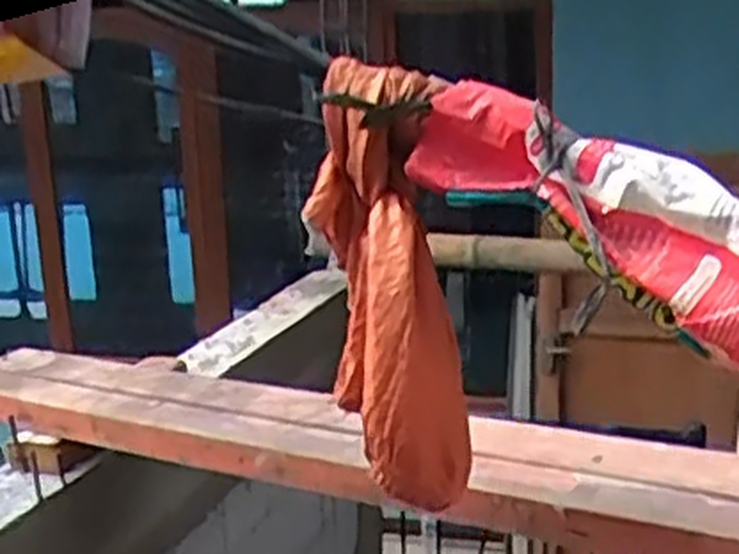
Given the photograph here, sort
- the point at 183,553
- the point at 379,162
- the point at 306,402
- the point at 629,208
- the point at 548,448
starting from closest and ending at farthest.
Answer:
the point at 629,208, the point at 379,162, the point at 548,448, the point at 306,402, the point at 183,553

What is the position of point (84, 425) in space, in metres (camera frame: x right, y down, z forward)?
(-0.436, 0.227, 1.554)

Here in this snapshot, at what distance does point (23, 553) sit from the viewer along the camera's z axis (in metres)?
1.480

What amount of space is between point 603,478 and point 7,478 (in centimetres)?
93.2

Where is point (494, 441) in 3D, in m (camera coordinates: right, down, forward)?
(0.154, 0.203, 1.243)

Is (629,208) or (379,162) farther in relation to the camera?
(379,162)

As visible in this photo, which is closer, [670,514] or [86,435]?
[670,514]

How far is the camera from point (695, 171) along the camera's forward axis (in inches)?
34.72

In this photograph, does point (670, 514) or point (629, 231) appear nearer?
point (629, 231)

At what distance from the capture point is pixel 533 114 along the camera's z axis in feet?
2.983

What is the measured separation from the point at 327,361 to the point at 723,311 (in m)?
1.380

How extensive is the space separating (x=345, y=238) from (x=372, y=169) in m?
0.099

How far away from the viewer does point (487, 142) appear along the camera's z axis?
0.924 meters

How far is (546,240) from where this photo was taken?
2678 millimetres

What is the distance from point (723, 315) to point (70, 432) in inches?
42.56

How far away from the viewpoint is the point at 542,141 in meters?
0.912

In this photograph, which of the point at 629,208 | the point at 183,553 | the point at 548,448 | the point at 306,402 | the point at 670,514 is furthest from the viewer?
the point at 183,553

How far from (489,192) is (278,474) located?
0.572 metres

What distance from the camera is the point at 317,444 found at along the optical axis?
1.360 metres

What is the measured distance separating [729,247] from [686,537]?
0.378m

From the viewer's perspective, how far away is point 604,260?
35.13 inches

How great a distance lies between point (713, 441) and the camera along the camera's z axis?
2.544 meters

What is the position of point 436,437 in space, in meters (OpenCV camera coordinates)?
(0.066, 0.159, 1.000)
